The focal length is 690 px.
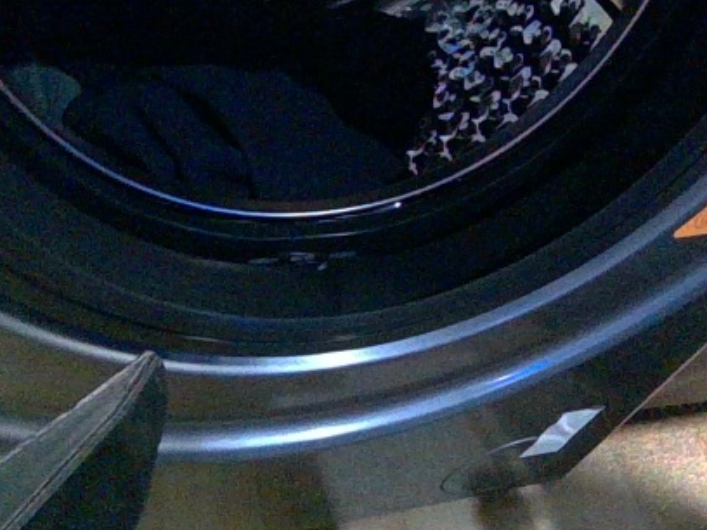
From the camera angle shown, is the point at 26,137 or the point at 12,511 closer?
the point at 12,511

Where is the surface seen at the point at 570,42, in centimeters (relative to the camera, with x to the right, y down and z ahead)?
(17.6, -18.0, 55.0)

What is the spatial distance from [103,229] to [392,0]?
0.504 metres

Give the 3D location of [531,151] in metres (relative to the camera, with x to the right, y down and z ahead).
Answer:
(0.100, -0.064, 0.386)

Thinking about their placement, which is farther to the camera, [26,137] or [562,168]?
[562,168]

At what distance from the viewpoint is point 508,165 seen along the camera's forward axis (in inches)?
15.43

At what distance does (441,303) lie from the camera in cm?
37.1

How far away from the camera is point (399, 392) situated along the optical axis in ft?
1.347

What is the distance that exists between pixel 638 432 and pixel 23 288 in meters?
0.631

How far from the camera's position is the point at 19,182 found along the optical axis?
10.73 inches

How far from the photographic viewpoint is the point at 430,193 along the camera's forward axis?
1.335 ft

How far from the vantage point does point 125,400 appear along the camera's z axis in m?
0.086

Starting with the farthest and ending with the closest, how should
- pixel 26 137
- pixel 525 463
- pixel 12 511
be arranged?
1. pixel 525 463
2. pixel 26 137
3. pixel 12 511

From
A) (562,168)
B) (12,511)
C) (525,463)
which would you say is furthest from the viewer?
(525,463)

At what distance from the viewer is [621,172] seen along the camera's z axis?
0.336 m

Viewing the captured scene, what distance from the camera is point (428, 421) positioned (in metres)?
0.429

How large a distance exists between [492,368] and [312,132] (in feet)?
0.642

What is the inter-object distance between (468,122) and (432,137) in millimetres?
34

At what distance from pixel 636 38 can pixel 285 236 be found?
21.0 cm

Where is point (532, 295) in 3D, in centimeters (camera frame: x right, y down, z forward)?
(9.7, 1.6, 37.1)

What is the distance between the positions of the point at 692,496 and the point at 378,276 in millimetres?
500

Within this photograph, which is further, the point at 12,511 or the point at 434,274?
the point at 434,274

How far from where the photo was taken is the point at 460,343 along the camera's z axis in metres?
0.387
